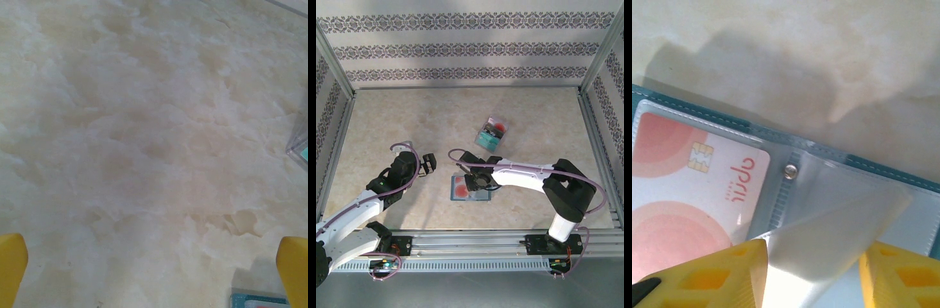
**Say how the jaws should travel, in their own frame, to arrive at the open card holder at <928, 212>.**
47 millimeters right; 7 millimeters up; 15 millimeters forward

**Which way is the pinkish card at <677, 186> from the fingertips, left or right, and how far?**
56 millimeters left

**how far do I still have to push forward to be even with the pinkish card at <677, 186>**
19 millimeters

